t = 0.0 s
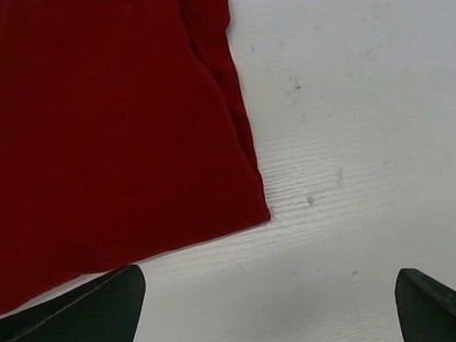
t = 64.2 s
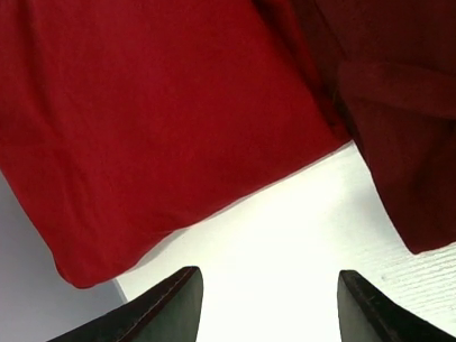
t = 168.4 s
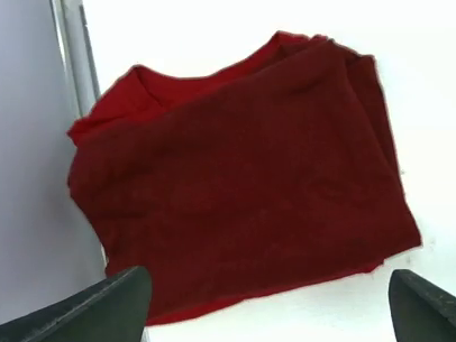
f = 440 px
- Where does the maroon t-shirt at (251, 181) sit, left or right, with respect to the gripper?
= left
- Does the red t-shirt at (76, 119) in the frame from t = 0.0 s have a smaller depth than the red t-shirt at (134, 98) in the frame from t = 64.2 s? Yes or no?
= No.
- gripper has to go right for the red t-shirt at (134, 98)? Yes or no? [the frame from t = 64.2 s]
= No.
